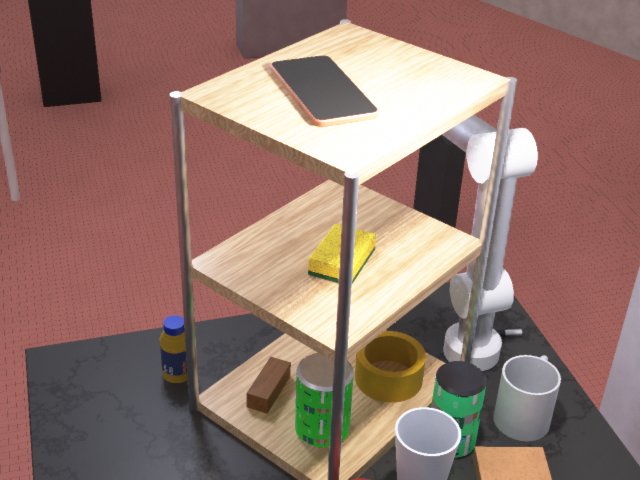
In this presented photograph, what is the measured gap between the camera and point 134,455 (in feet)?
4.147

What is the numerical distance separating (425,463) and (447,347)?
1.021ft

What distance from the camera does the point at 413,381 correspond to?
4.356ft

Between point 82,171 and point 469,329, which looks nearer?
point 469,329

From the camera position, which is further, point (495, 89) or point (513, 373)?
point (513, 373)

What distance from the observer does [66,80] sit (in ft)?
11.566

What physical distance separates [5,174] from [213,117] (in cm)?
232.1

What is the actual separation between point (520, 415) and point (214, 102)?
0.597 m

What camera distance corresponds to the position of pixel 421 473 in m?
1.156

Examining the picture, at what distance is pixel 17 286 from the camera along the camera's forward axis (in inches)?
105.19

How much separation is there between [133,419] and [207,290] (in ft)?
4.509

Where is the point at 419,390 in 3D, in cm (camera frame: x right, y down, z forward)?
(14.2, 21.5, 135.7)

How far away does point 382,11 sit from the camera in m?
4.473

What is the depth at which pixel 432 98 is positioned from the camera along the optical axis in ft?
3.529

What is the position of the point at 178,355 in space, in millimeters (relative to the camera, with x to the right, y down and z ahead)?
(-201, 164, 1350)

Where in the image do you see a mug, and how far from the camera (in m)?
(524, 407), 1.275 m

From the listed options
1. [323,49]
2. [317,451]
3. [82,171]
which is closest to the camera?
[323,49]

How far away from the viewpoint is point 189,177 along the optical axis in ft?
10.450
